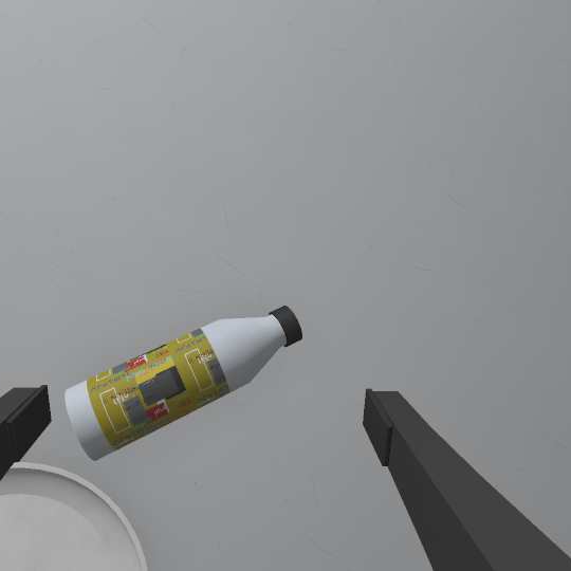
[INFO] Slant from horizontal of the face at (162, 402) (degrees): 21
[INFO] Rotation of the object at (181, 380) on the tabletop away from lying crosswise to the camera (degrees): 27
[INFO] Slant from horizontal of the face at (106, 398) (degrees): 21
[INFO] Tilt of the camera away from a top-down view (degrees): 19
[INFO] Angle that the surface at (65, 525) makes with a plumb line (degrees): 90
